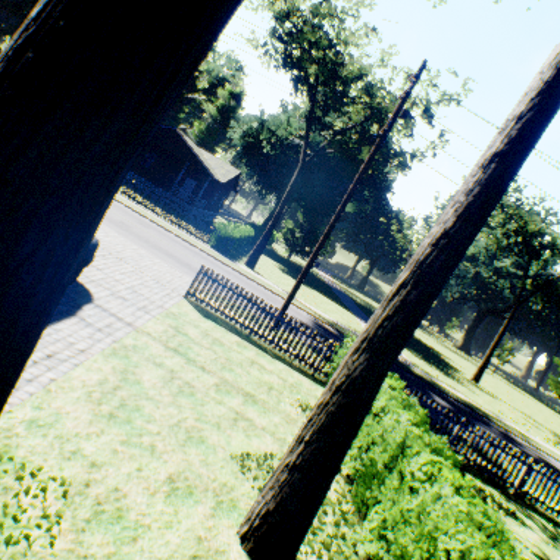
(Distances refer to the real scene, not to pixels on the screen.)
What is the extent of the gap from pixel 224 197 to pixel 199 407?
48142mm

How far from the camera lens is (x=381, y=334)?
6276 mm

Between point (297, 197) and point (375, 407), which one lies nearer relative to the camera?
point (375, 407)

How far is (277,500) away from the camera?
21.3 ft

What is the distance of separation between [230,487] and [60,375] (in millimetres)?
3141

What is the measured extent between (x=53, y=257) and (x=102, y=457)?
17.2ft

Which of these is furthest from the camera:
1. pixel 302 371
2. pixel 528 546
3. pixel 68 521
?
pixel 302 371

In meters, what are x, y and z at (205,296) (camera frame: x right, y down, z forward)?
(-2.55, 0.45, 16.28)

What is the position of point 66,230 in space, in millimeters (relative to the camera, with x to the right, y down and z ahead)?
(-933, -228, 2040)

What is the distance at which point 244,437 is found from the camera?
9420 millimetres

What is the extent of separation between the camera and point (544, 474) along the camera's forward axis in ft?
54.5

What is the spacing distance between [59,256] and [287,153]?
54167mm

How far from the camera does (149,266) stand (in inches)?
680

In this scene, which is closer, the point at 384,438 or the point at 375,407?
the point at 384,438

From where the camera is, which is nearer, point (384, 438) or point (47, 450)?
point (47, 450)

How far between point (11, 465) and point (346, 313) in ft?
120

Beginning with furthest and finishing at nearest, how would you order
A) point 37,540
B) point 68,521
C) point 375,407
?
point 375,407
point 68,521
point 37,540

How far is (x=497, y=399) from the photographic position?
44432 millimetres

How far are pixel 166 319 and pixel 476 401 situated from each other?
27.7 metres

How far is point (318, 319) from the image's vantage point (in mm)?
28798

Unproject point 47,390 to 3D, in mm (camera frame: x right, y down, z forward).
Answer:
(-3399, 1553, 7185)

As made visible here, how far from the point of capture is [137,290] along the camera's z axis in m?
14.1

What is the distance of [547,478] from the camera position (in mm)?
16683
